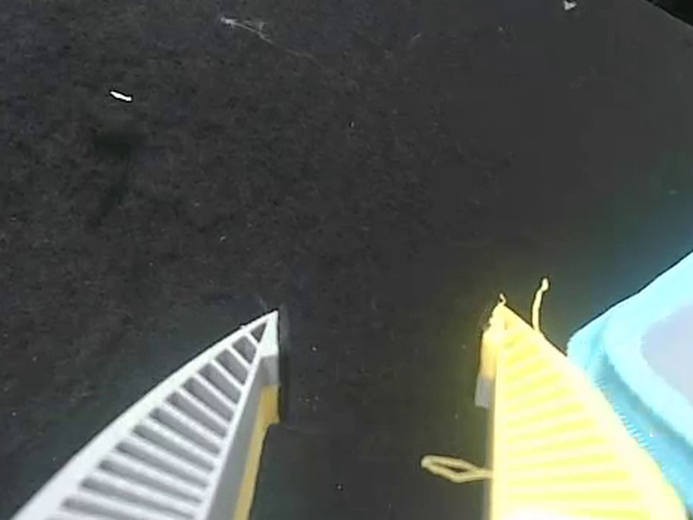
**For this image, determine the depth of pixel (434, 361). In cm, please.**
about 23.3 centimetres

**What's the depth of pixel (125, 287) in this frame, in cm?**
about 21.6 centimetres

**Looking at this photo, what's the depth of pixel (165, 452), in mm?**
about 95 millimetres

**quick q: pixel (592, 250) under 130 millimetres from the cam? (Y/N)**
N

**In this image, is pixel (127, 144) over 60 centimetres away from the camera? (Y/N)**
N

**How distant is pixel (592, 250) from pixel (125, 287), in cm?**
about 18.5 centimetres

